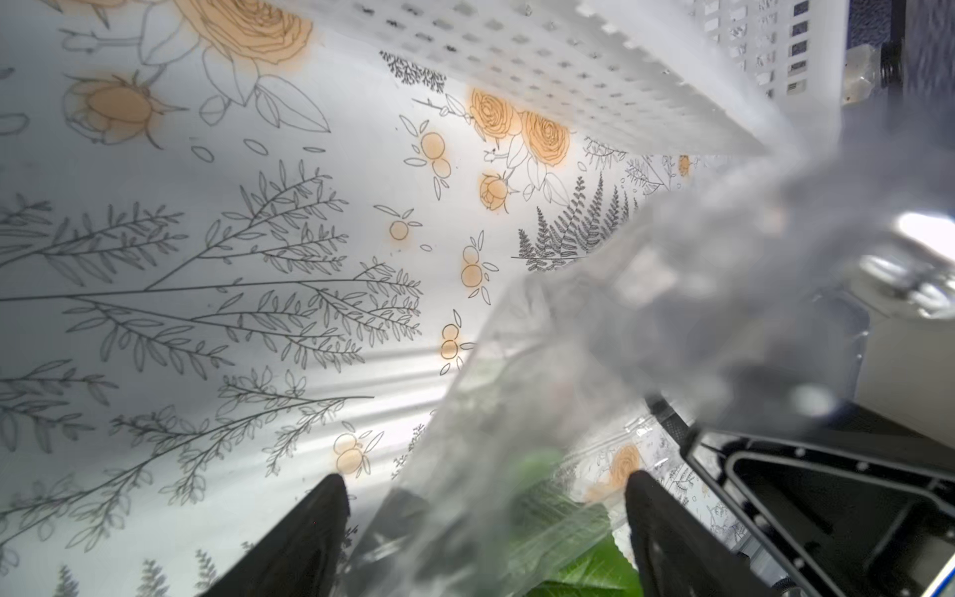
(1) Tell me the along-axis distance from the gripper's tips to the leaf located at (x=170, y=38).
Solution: ~0.066 m
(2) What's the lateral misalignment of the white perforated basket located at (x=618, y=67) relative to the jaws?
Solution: Right 0.046 m
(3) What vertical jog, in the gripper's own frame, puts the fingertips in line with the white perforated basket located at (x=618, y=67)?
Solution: Up 0.102 m
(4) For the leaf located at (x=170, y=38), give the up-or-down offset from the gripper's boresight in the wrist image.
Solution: Up 0.108 m
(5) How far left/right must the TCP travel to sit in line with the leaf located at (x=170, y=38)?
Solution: Left 0.098 m
